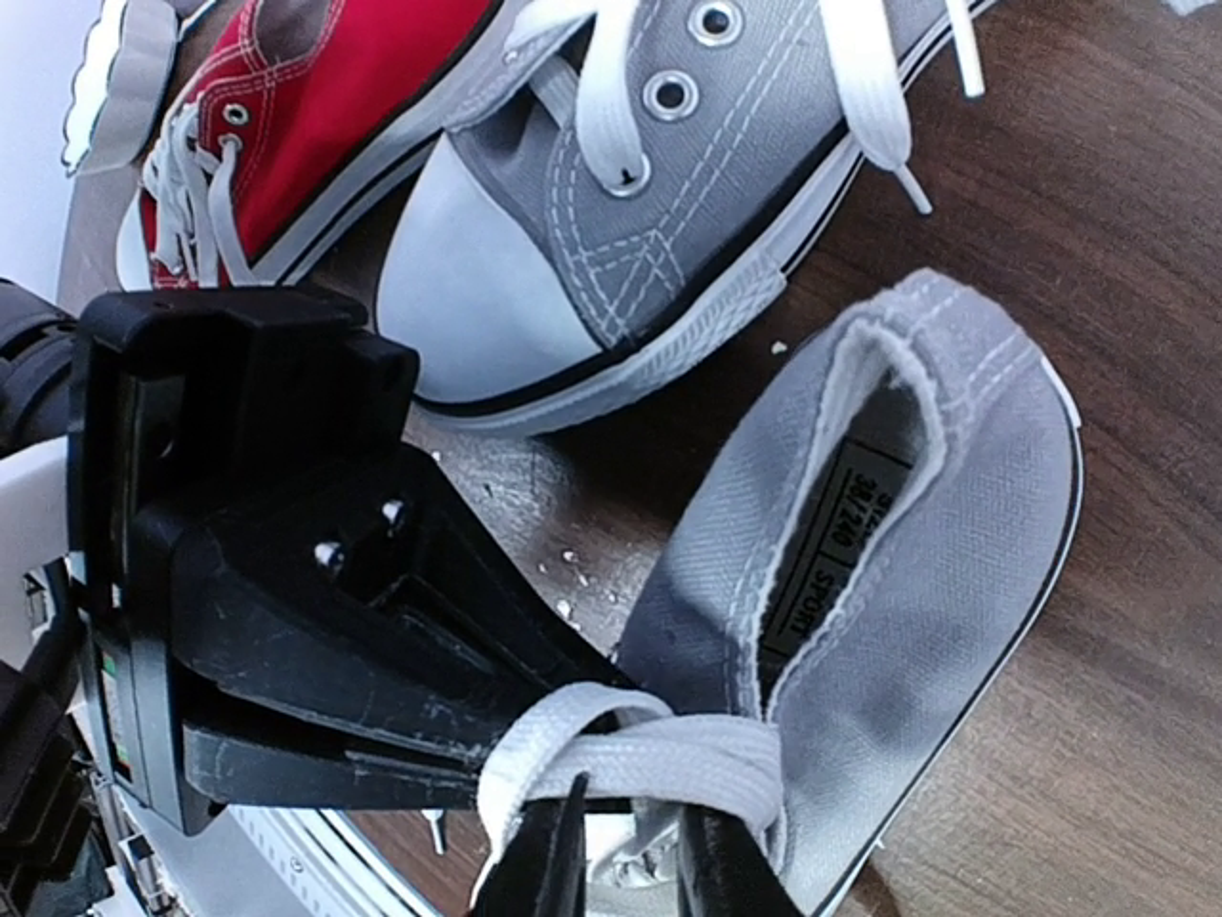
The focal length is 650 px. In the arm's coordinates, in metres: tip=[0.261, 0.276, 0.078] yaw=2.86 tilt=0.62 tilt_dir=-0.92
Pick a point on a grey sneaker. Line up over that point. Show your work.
Grey sneaker: at (655, 153)
Where the gripper would land: (766, 663)
Offset right in the image ≈ -0.004 m
Offset up in the image ≈ 0.106 m
Image right, in the arm's axes = (cos(yaw), sin(yaw)) = (cos(2.86), sin(2.86)) = (-0.961, 0.278)
Image up, in the arm's axes = (-sin(yaw), cos(yaw)) = (-0.278, -0.961)
Move = offset right * image right + offset up * image up = -0.004 * (-0.961, 0.278) + 0.106 * (-0.278, -0.961) = (-0.026, -0.103) m
New position = tip + move = (0.261, 0.276) + (-0.026, -0.103) = (0.235, 0.173) m
Distance to move = sqrt((-0.026)^2 + (-0.103)^2) = 0.106 m
Already lined up (within 0.02 m)? 0.106 >= 0.02, so no
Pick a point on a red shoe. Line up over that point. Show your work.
Red shoe: at (319, 100)
Where the gripper would land: (766, 663)
Offset right in the image ≈ -0.111 m
Offset up in the image ≈ 0.155 m
Image right, in the arm's axes = (cos(yaw), sin(yaw)) = (cos(2.86), sin(2.86)) = (-0.961, 0.278)
Image up, in the arm's axes = (-sin(yaw), cos(yaw)) = (-0.278, -0.961)
Move = offset right * image right + offset up * image up = -0.111 * (-0.961, 0.278) + 0.155 * (-0.278, -0.961) = (0.064, -0.180) m
New position = tip + move = (0.261, 0.276) + (0.064, -0.180) = (0.325, 0.096) m
Distance to move = sqrt(0.064^2 + (-0.180)^2) = 0.191 m
Already lined up (within 0.02 m)? 0.191 >= 0.02, so no
